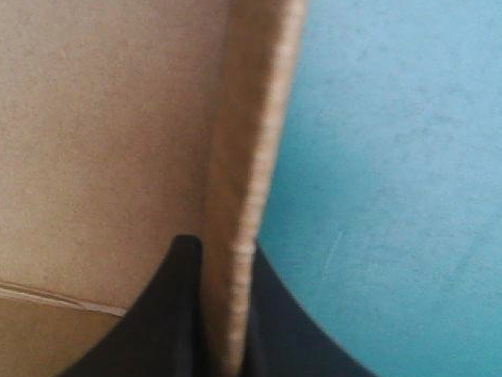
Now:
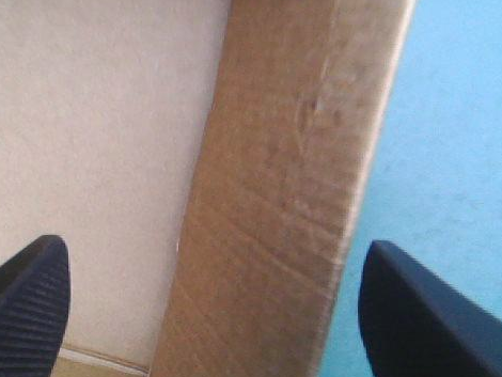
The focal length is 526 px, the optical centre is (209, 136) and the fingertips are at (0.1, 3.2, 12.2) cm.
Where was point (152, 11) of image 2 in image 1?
out of view
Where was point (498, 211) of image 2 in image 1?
[500, 106]
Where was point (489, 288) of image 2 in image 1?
[486, 199]
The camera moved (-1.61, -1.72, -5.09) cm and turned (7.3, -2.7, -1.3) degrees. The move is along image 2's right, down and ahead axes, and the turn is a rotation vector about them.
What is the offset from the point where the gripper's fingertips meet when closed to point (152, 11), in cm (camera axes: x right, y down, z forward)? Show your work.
Match in image 1: out of view, so can't triangulate
Depth by eye ≈ 23.3 cm
Right of the camera = (x − centre x) × depth / focal length = (152 − 209) × 23.3 / 526 = -2.5 cm
Down from the camera = (y − centre y) × depth / focal length = (11 − 136) × 23.3 / 526 = -5.5 cm
From the fingertips = (right, down, depth) − fingertips = (-2.5, -5.5, 23.3) − (0.1, 3.2, 12.2) = (-2.6, -8.7, 11.1) cm
Between the fingers? no
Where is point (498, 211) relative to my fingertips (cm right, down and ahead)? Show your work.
Match in image 1: (500, 106)
Lens distortion: small
With the camera's turn undone = (500, 106) rotated by (-7.3, 2.7, 1.3) degrees = (534, 180)
Parallax in x = 534 − 498 = 36 px
Pixels from centre = 534 − 209 = 325 px
Depth = (focal length × move right − pixels from centre × move ahead) / parallax = (526 × (-1.61) − 325 × (-5.09)) / 36 = (-846.86 − (-1654.25)) / 36 = 807.39 / 36 = 22.4 cm
Right of the camera ≈ 12.2 cm
Down from the camera ≈ 3.2 cm
From the fingertips = (right, down, depth) − fingertips = (12.2, 3.2, 22.4) − (0.1, 3.2, 12.2) = (12.1, 0.0, 10.2) cm
Between the fingers? no
